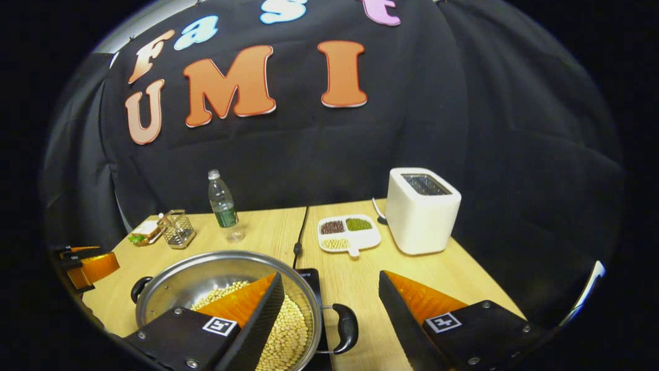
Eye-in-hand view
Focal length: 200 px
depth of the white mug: can't see any white mug
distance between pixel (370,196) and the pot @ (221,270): 0.64 m
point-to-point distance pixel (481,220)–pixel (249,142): 0.96 m
